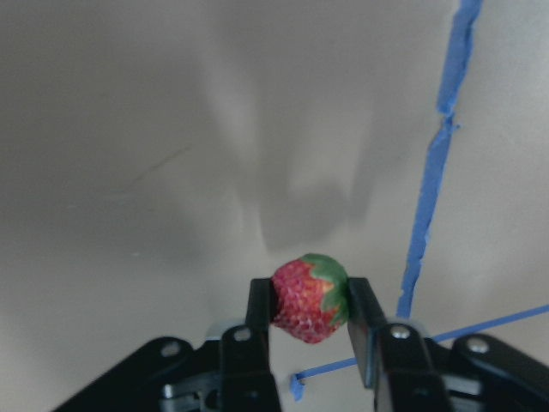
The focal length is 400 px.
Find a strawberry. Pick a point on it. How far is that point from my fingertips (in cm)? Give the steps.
Where the fingertips would meet: pixel (309, 302), depth ≈ 15.9 cm
Strawberry: pixel (310, 283), depth ≈ 13.8 cm
Forward = object depth − fingertip depth = 13.8 − 15.9 = -2.1 cm
Right of the fingertips ≈ -0.1 cm
Down from the fingertips ≈ -1.2 cm
Straight-line distance = √(forward² + right² + down²) = √((-2.1)² + (-0.1)² + (-1.2)²) = 2.4 cm
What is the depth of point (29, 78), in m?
0.113
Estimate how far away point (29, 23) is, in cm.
10.5
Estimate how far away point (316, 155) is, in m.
0.154
